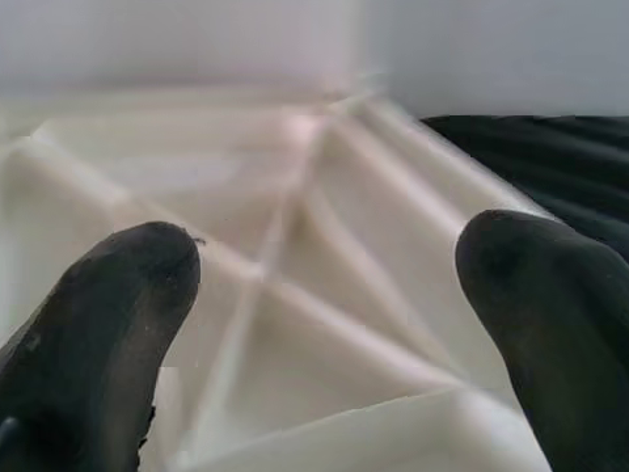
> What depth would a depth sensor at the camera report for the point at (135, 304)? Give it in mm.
70 millimetres
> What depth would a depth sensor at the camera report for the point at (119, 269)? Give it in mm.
74 millimetres
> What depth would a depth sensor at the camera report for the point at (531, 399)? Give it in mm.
79 millimetres
